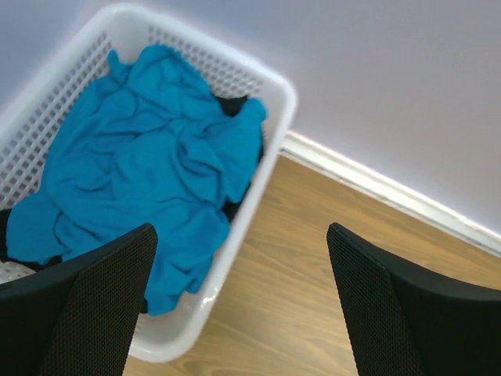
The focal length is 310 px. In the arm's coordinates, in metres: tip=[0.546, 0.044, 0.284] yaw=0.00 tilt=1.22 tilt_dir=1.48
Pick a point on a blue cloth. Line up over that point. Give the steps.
Blue cloth: at (146, 149)
Spot straight below the gripper: (208, 261)
Offset right in the image ≈ -0.072 m
Offset up in the image ≈ 0.122 m
Image right, in the arm's axes = (cos(yaw), sin(yaw)) = (cos(0.00), sin(0.00)) = (1.000, 0.000)
Image up, in the arm's axes = (-sin(yaw), cos(yaw)) = (0.000, 1.000)
Move = offset right × image right + offset up × image up = -0.072 × (1.000, 0.000) + 0.122 × (0.000, 1.000) = (-0.072, 0.122) m
New position = tip + move = (0.546, 0.044) + (-0.072, 0.122) = (0.474, 0.166) m
Distance to move = √((-0.072)² + 0.122²) = 0.142 m
Already lined up (within 0.02 m)? 0.142 ≥ 0.02, so no
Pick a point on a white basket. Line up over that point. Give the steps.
White basket: at (124, 27)
Spot straight below the gripper: (208, 261)
Offset right in the image ≈ -0.114 m
Offset up in the image ≈ 0.282 m
Image right, in the arm's axes = (cos(yaw), sin(yaw)) = (cos(0.00), sin(0.00)) = (1.000, 0.000)
Image up, in the arm's axes = (-sin(yaw), cos(yaw)) = (0.000, 1.000)
Move = offset right × image right + offset up × image up = -0.114 × (1.000, 0.000) + 0.282 × (0.000, 1.000) = (-0.114, 0.282) m
New position = tip + move = (0.546, 0.044) + (-0.114, 0.282) = (0.432, 0.326) m
Distance to move = √((-0.114)² + 0.282²) = 0.304 m
Already lined up (within 0.02 m)? 0.304 ≥ 0.02, so no
